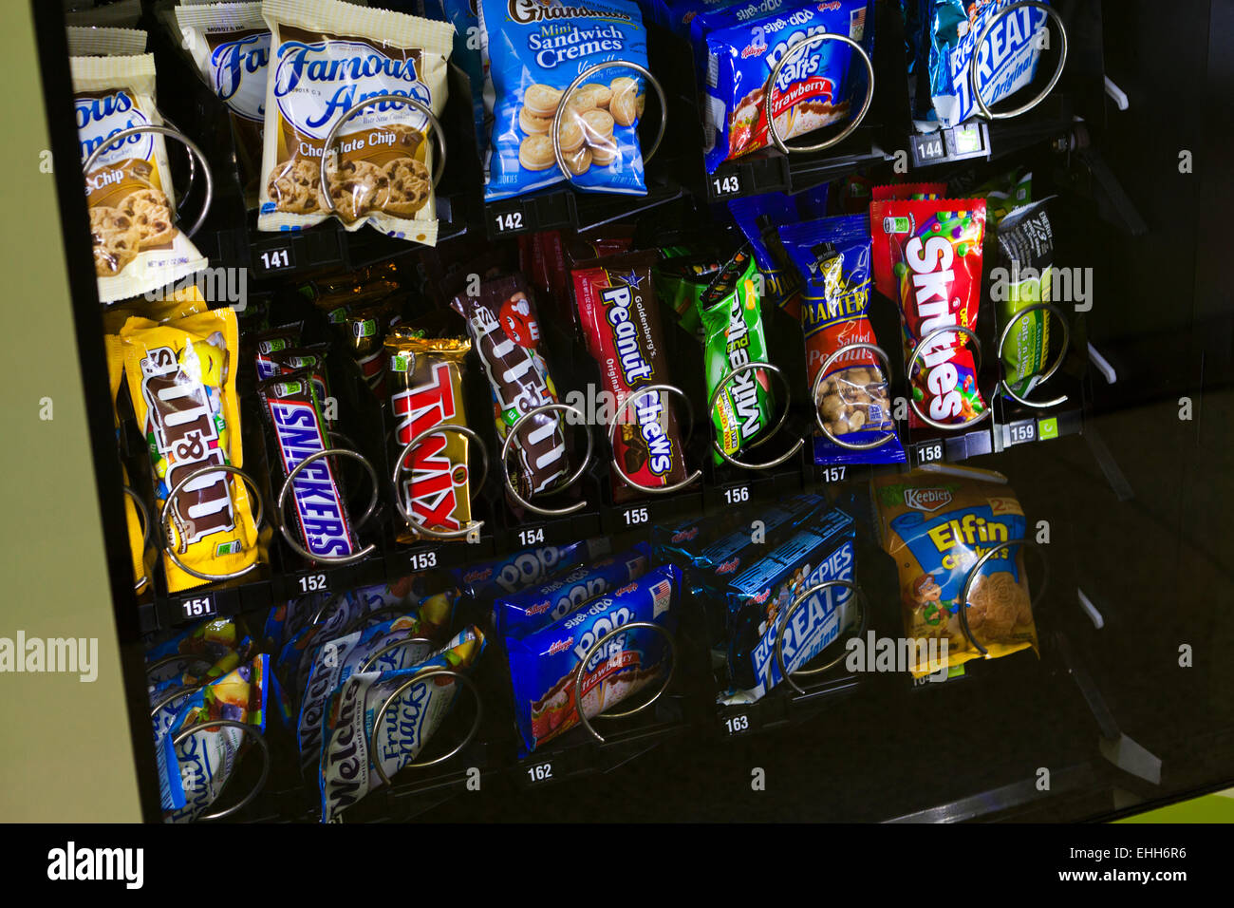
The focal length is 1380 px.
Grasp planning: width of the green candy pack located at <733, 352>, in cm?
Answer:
About 3.6 centimetres
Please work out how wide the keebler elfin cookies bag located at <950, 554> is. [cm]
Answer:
About 8.0 centimetres
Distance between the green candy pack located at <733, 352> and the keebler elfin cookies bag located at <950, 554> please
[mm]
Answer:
About 200 millimetres
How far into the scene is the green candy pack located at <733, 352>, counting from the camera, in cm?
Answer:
About 79.4 centimetres
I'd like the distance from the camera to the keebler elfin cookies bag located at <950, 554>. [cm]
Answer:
About 86.5 centimetres
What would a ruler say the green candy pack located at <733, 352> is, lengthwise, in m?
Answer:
About 0.111 metres
